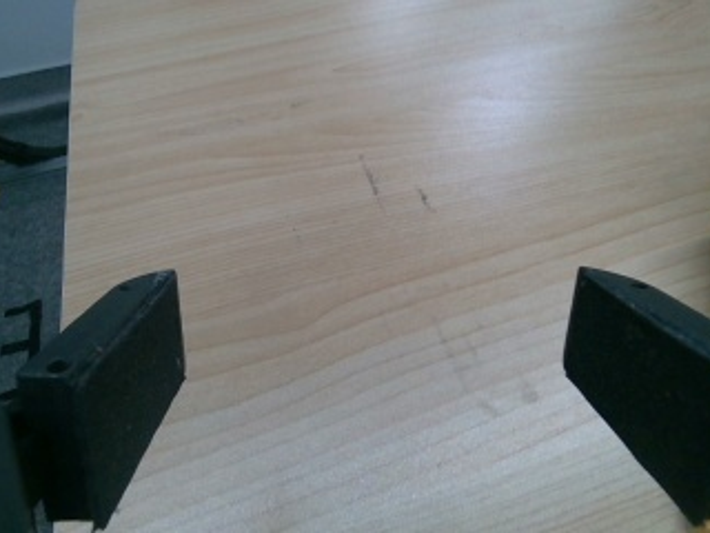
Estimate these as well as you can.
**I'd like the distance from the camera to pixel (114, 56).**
31.4cm.

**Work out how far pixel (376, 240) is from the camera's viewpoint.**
21.8cm.

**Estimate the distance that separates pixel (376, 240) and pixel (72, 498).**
16.7cm.

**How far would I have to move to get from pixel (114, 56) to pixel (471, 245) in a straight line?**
26.9cm.

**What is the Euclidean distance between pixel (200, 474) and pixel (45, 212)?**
106.8cm.

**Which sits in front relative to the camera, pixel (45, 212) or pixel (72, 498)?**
Pixel (72, 498).

